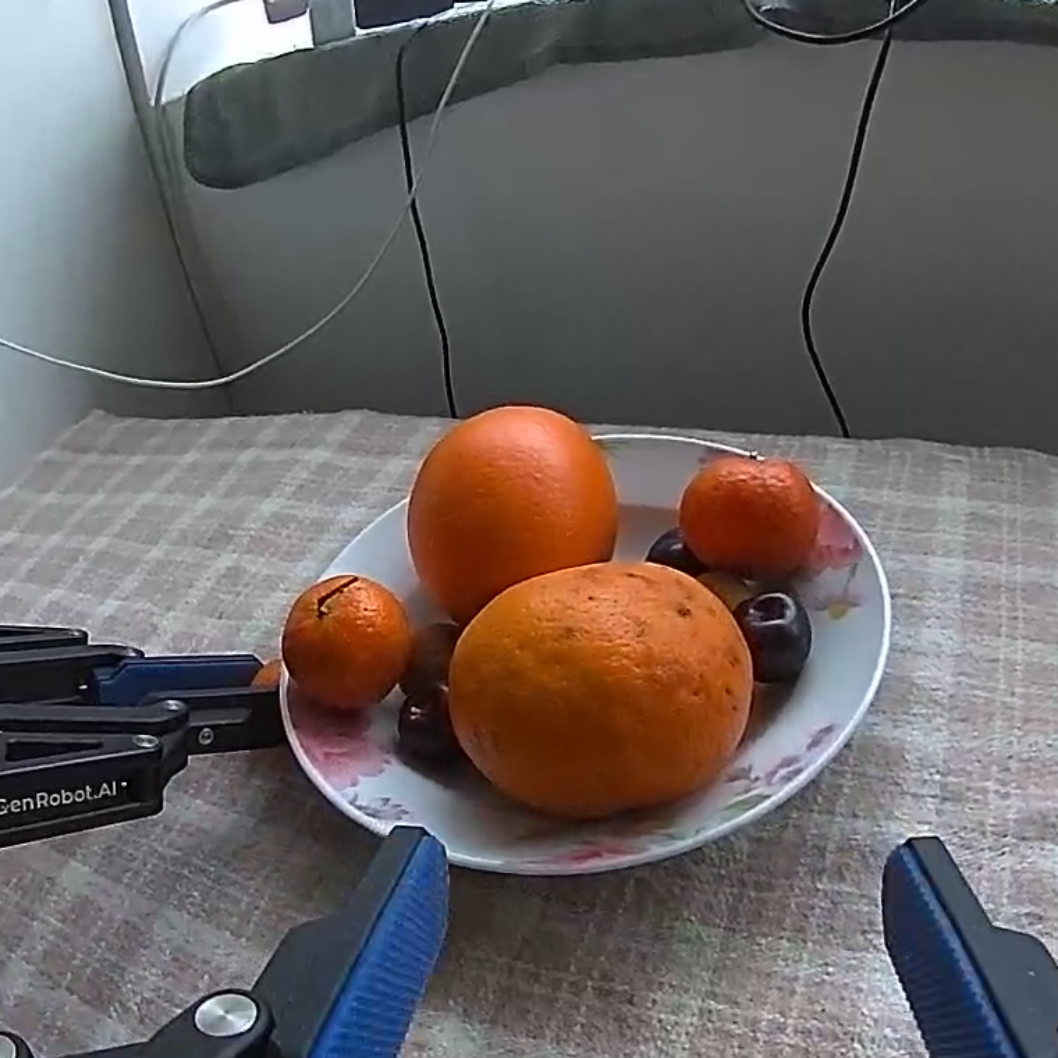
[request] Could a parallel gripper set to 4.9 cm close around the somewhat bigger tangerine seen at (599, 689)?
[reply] No
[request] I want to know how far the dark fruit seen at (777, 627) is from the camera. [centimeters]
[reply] 22.6 cm
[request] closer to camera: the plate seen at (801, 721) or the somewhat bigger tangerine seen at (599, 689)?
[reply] The somewhat bigger tangerine
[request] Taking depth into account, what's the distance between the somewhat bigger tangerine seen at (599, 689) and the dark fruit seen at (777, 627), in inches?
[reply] 2.6 in
